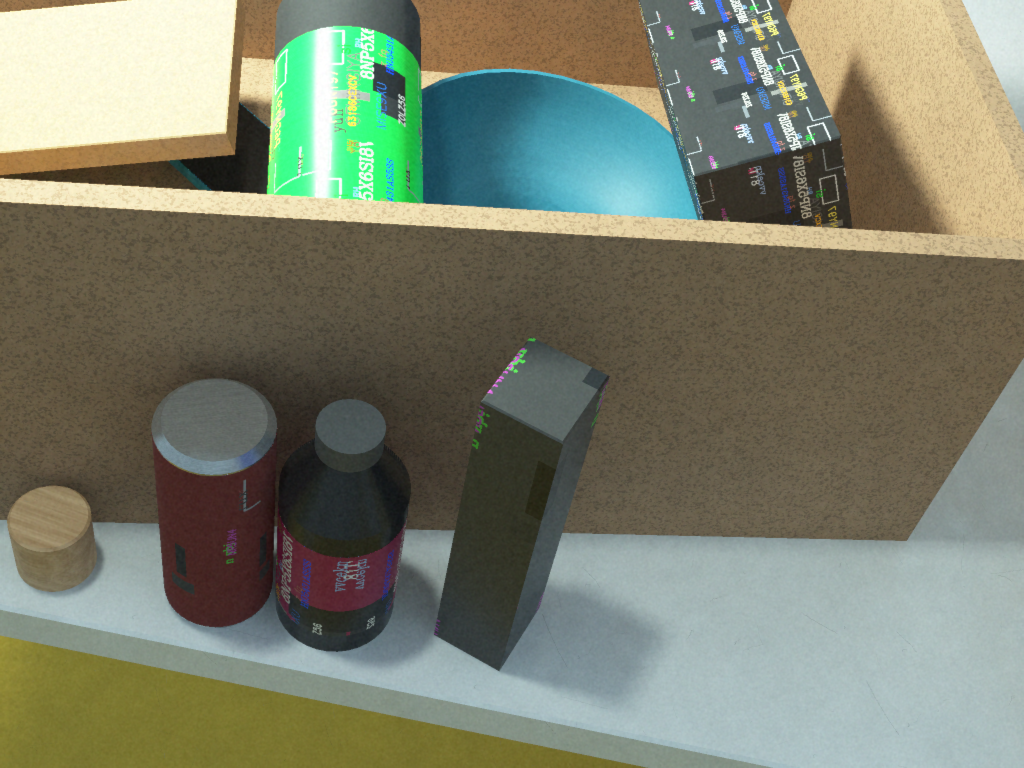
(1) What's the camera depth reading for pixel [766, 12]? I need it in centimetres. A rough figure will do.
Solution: 75 centimetres
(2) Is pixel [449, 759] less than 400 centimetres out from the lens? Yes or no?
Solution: Yes
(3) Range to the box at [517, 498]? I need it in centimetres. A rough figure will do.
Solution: 59 centimetres
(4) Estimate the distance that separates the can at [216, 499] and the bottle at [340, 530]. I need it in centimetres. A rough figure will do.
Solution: 5 centimetres
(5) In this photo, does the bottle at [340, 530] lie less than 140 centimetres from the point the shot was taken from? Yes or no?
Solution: Yes
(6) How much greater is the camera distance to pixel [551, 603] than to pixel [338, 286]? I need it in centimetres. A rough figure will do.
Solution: 13 centimetres
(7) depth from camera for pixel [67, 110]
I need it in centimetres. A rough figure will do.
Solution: 84 centimetres
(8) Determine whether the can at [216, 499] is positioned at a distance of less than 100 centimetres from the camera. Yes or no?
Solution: Yes
